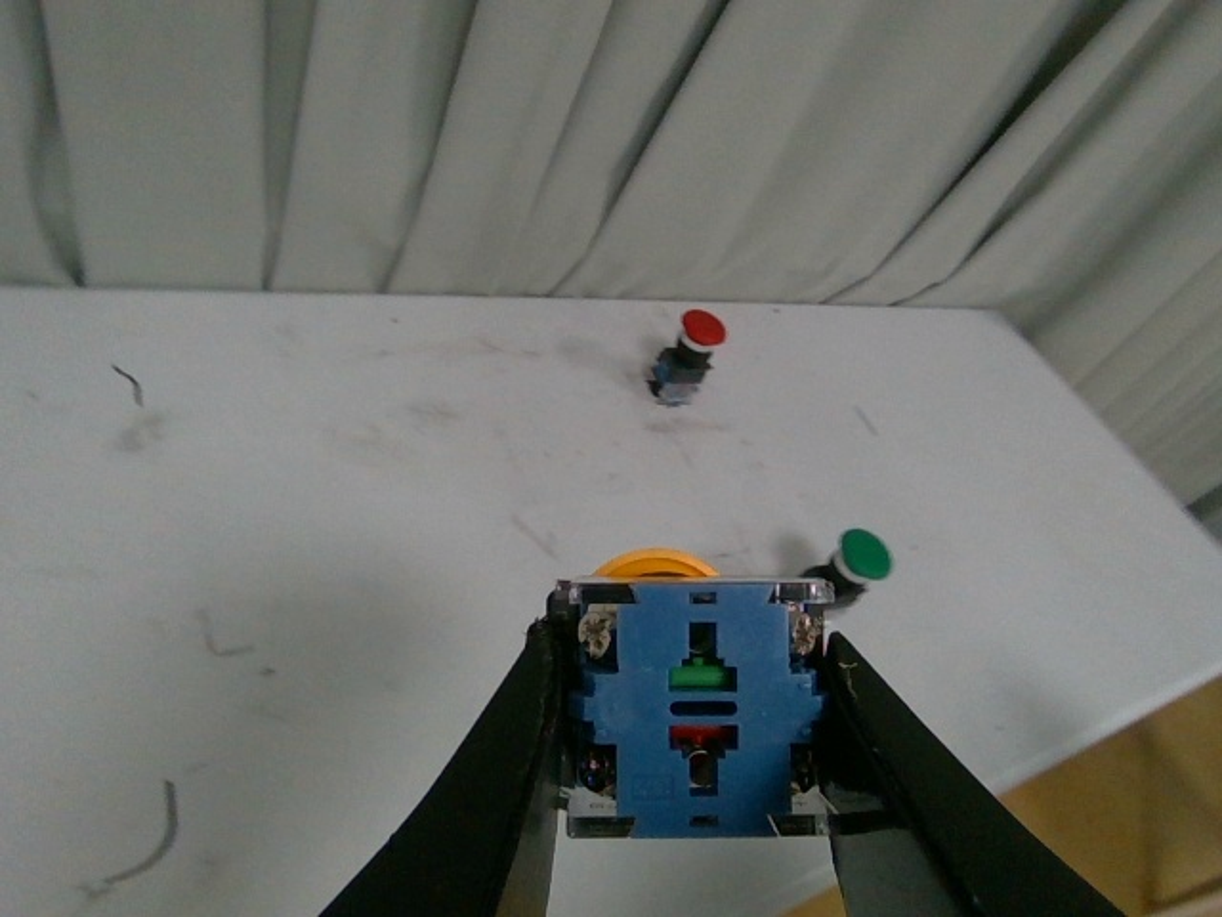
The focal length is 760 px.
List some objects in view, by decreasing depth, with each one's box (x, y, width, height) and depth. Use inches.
- grey curtain: [0, 0, 1222, 502]; 28.3 in
- green push button: [840, 529, 52, 52]; 19.1 in

